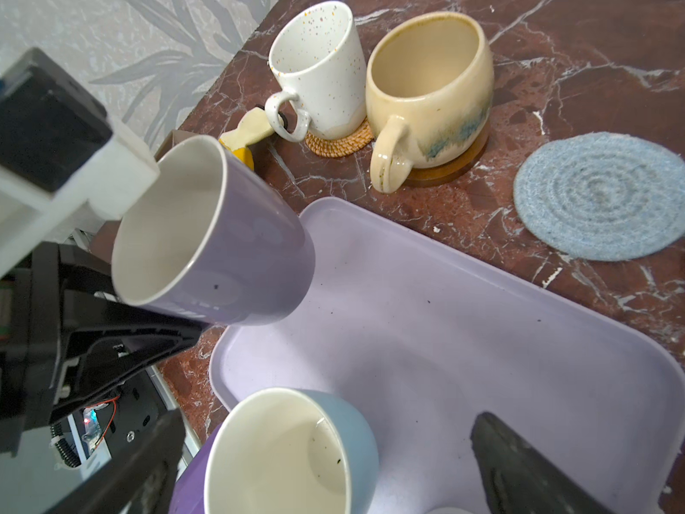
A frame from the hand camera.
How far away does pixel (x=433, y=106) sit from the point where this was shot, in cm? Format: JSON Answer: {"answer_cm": 21.5}
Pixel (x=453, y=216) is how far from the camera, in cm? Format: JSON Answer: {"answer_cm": 27.6}
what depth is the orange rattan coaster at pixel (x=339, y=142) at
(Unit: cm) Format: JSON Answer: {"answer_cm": 35.1}
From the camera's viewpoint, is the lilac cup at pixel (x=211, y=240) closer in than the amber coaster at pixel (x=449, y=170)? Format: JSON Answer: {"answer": true}
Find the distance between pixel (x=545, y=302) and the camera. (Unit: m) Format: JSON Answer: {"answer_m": 0.223}
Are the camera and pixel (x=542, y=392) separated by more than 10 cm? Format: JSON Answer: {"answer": true}
